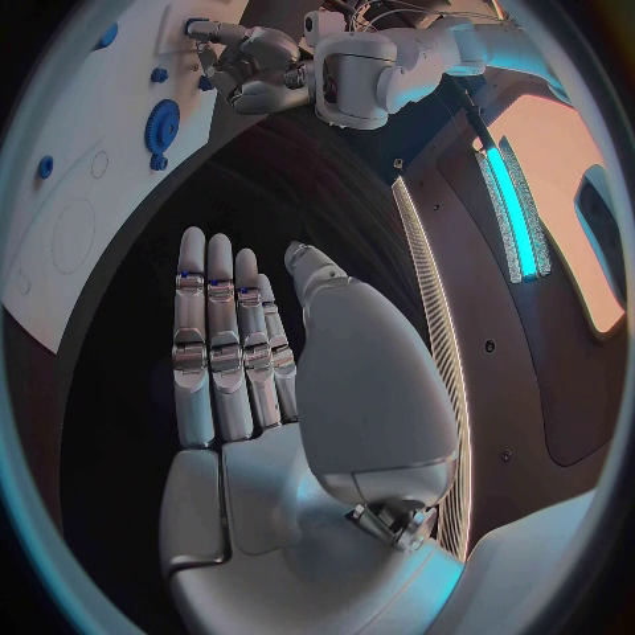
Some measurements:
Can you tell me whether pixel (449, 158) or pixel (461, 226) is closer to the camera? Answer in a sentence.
Pretty sure it's pixel (461, 226).
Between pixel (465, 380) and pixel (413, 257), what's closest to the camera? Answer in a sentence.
It looks like pixel (465, 380) is nearer.
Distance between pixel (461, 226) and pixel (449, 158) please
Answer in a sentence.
The distance is about 102 cm.
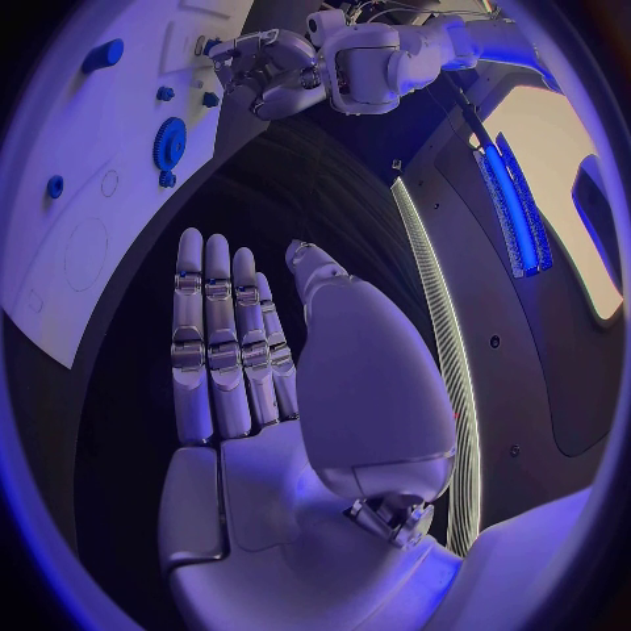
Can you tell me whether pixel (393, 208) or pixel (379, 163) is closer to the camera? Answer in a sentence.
Pretty sure it's pixel (393, 208).
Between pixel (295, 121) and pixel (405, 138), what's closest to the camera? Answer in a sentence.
It looks like pixel (295, 121) is nearer.
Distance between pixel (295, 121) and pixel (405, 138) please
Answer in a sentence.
The distance is about 179 cm.
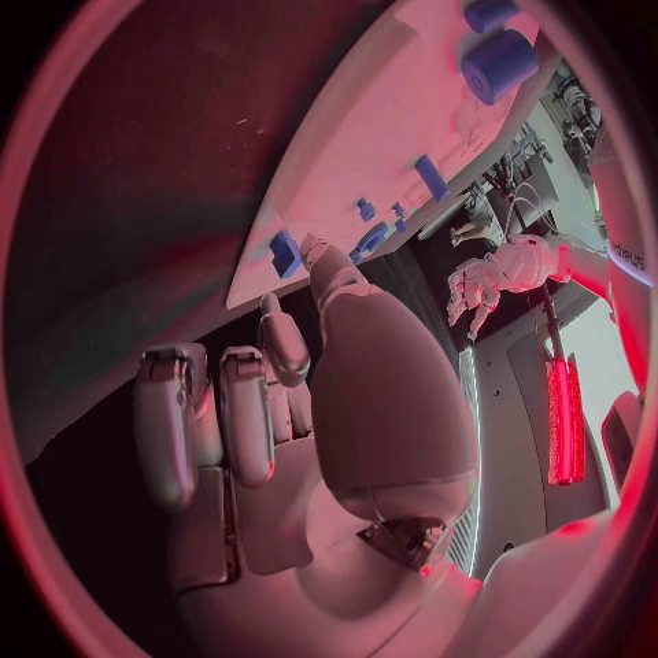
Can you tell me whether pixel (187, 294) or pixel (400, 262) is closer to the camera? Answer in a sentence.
Pretty sure it's pixel (187, 294).
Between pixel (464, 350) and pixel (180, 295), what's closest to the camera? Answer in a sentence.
It looks like pixel (180, 295) is nearer.
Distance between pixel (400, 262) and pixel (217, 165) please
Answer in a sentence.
The distance is about 194 cm.
